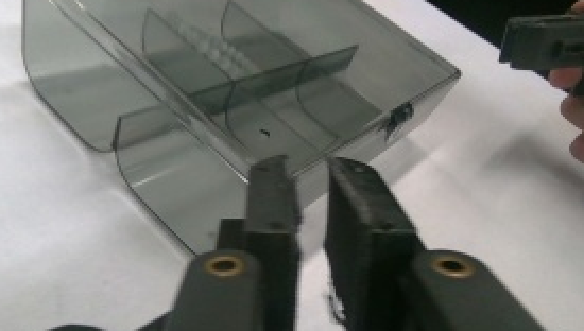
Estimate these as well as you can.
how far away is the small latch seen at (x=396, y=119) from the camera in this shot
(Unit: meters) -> about 0.193 m
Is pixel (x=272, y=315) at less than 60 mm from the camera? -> no
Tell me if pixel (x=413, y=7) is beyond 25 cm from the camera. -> yes
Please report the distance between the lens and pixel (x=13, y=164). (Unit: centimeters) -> about 15.4 cm
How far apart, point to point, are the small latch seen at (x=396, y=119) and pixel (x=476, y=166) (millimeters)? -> about 137 mm
